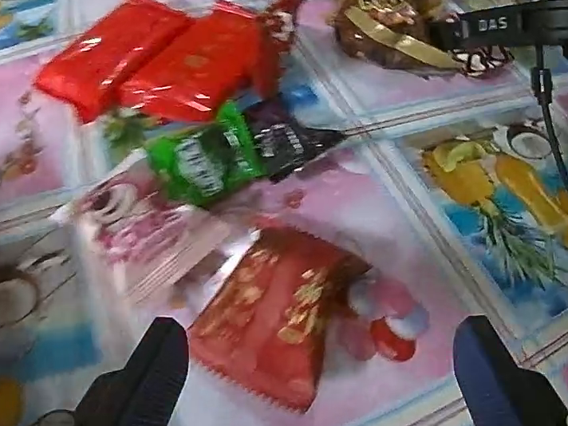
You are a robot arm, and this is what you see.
### Would pushing the pink packet seen at <148, 231> to the right, as seen from the camera, move it toward the dark packet seen at <283, 143>?
Yes

### For an arm entering from the left edge of the camera's view, which of the red gold-printed snack packet seen at <276, 310> or the pink packet seen at <148, 231> is first in line?
The pink packet

